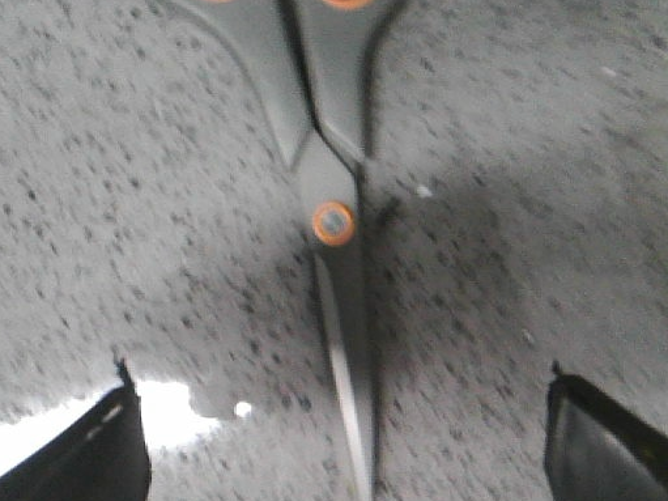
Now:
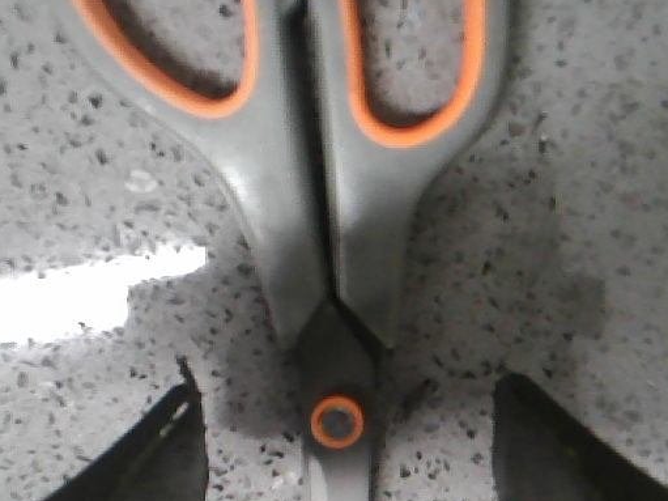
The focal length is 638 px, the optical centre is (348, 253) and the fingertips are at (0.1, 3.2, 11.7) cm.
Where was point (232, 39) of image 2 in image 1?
out of view
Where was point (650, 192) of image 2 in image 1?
[522, 40]
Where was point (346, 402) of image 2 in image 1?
[337, 205]
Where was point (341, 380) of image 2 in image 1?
[332, 191]
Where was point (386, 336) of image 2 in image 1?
[359, 156]
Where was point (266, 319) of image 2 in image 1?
[270, 163]
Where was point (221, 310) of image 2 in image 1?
[237, 161]
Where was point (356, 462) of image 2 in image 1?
[350, 255]
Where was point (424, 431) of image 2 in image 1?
[398, 239]
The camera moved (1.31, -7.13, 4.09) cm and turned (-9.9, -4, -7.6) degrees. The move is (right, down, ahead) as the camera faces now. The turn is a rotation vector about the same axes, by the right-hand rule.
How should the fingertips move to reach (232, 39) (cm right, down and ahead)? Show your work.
Match in image 1: out of view, so can't triangulate
Estimated depth ≈ 11.9 cm
Right of the camera = (x − centre x) × depth ÷ focal length = (232 − 348) × 11.9 ÷ 638 = -2.2 cm
Down from the camera = (y − centre y) × depth ÷ focal length = (39 − 253) × 11.9 ÷ 638 = -4.0 cm
From the fingertips = (right, down, depth) − fingertips = (-2.2, -4.0, 11.9) − (0.1, 3.2, 11.7) = (-2.3, -7.2, 0.2) cm
Between the fingers? no
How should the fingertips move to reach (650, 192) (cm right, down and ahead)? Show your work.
Match in image 1: (522, 40)
Lens distortion: small
With the camera's turn undone = (522, 40) rotated by (9.9, 4, 7.6) degrees = (623, -67)
Parallax in y = -67 − 192 = -259 px
Pixels from centre = -67 − 253 = -320 px
Depth = (focal length × move down − pixels from centre × move ahead) ÷ parallax = (638 × (-7.13) − (-320) × 4.09) ÷ (-259) = (-4548.94 − (-1308.8)) ÷ (-259) = -3240.14 ÷ (-259) = 12.5 cm
Right of the camera = (x − centre x) × depth ÷ focal length = (650 − 348) × 12.5 ÷ 638 = 5.9 cm
Down from the camera = (y − centre y) × depth ÷ focal length = (192 − 253) × 12.5 ÷ 638 = -1.2 cm
From the fingertips = (right, down, depth) − fingertips = (5.9, -1.2, 12.5) − (0.1, 3.2, 11.7) = (5.8, -4.4, 0.8) cm
Between the fingers? no
